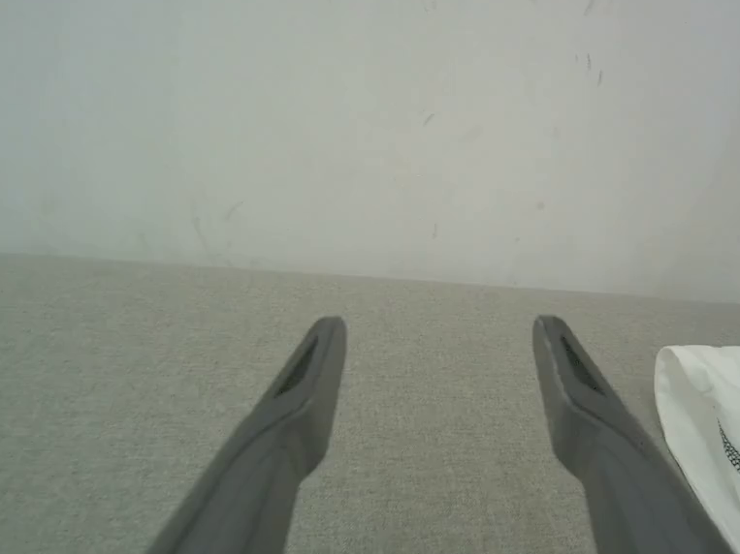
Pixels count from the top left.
[request] Give me the direct distance from the spot at pixel column 325, row 530 to the spot at pixel column 147, row 133. In inches, please. Leave out the unit.
[reply] 17.6
[request] Hey, which is nearer the camera, the spot at pixel column 115, row 245 or the spot at pixel column 325, row 530?
[reply] spot at pixel column 325, row 530
[request] Depth-wise, the spot at pixel column 538, row 140 or the spot at pixel column 40, row 549: which comes first?
[reply] spot at pixel column 40, row 549
[request] What's the z-distance of the spot at pixel column 182, row 200 from the camera, in inches? Leave out the unit.
[reply] 22.0
[request] At what distance from the camera does the spot at pixel column 147, row 133 appear, in inches? Leave out the unit.
[reply] 20.4
[request] The spot at pixel column 214, row 193 — depth, in inches? Leave out the unit.
[reply] 21.8
[request] What's the 3D distance the spot at pixel column 40, row 549 to the spot at pixel column 115, row 245, in inches? Leave out the unit.
[reply] 17.3
